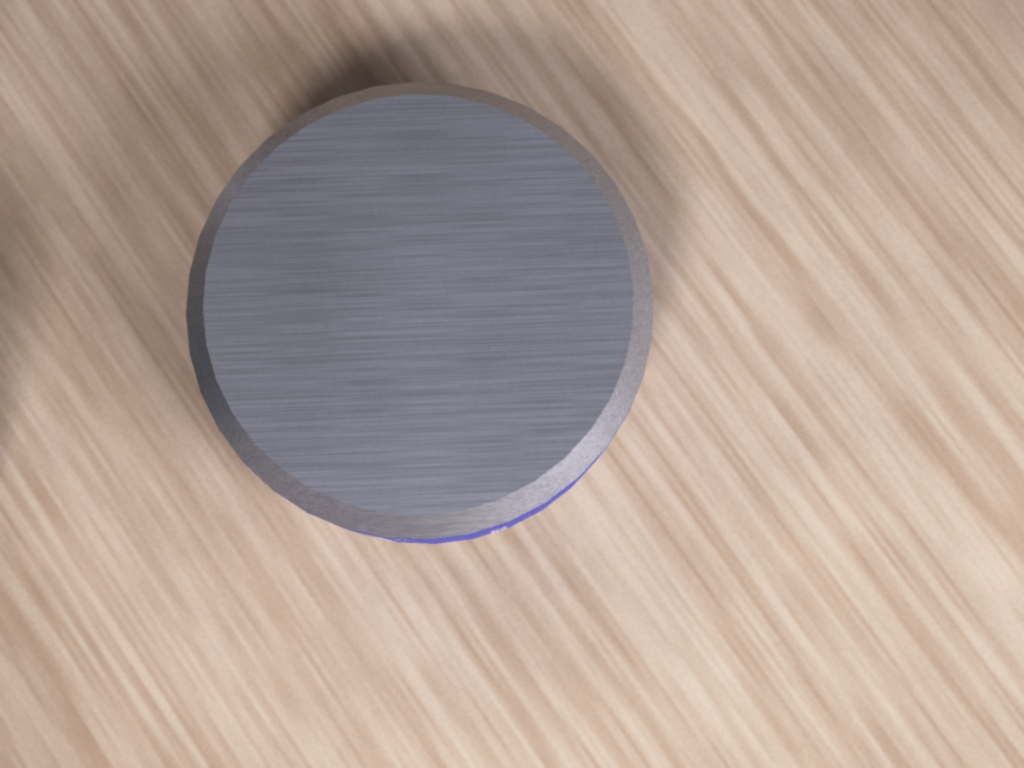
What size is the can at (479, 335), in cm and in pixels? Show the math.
Actual size ≈ 8.4 cm
Edge pixels: (204, 225), (634, 397)
Apparent size = sqrt((634 - 204)^2 + (397 - 225)^2) = 463 px
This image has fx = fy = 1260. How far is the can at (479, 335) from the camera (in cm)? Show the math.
Distance from the camera = focal length * actual size / apparent size = 1260 * 8.4 / 463 = 22.9 cm
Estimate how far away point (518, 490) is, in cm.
22.1
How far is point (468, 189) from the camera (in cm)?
22.9
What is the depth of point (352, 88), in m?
0.268
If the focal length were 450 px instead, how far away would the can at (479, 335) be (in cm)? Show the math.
Distance from the camera = focal length * actual size / apparent size = 450 * 8.4 / 463 = 8.2 cm
